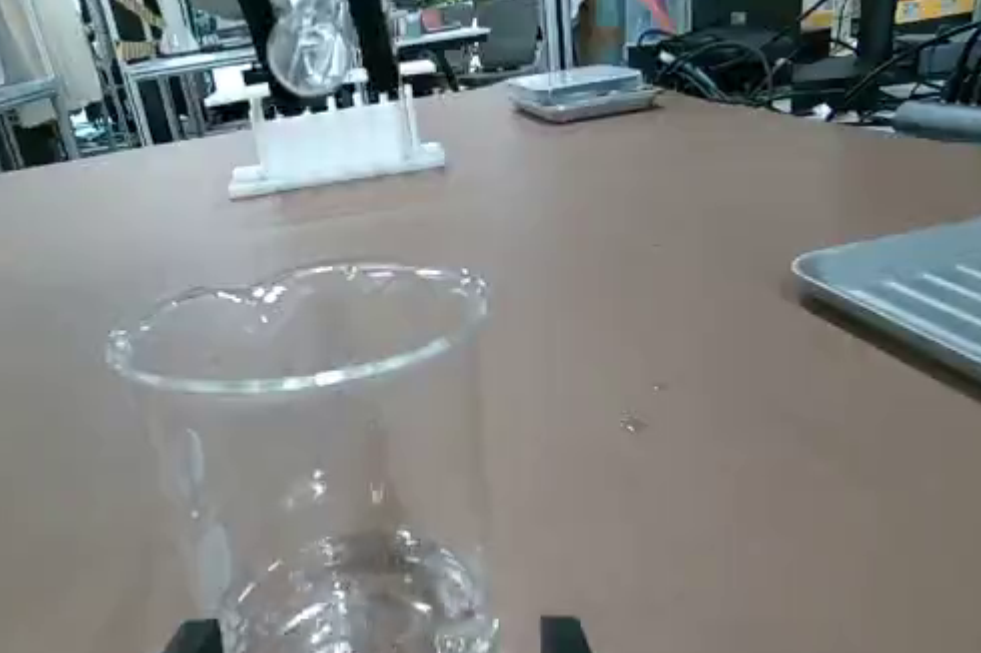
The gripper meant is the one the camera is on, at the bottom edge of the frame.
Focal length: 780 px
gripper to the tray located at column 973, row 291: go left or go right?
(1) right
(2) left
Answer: (1) right
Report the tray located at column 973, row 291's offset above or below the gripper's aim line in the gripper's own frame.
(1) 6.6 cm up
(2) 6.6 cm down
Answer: (1) 6.6 cm up
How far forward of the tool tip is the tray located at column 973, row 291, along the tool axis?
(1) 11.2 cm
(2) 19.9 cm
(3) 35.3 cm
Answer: (2) 19.9 cm
